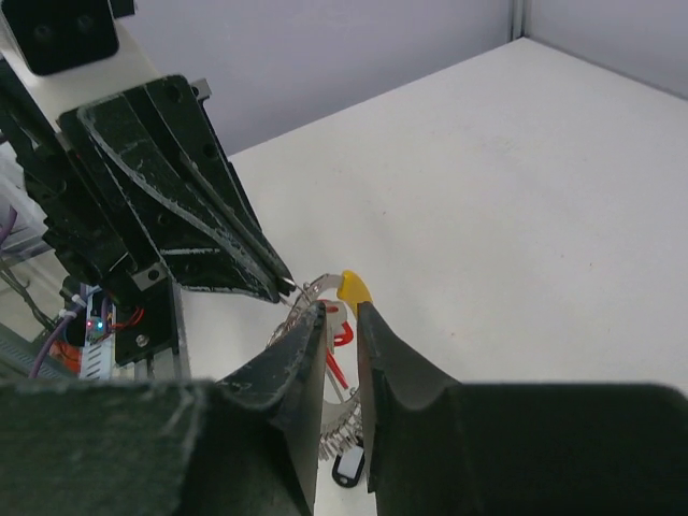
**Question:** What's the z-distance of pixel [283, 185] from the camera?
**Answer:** Pixel [283, 185] has a depth from the camera of 623 millimeters.

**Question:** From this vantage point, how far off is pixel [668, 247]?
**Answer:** The estimated depth of pixel [668, 247] from the camera is 404 millimeters.

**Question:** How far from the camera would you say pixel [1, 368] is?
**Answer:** Looking through the camera, pixel [1, 368] is about 873 millimeters away.

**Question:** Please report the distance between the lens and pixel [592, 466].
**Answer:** The z-distance from the camera to pixel [592, 466] is 31 millimeters.

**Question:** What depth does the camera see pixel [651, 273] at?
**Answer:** Pixel [651, 273] has a depth from the camera of 389 millimeters.

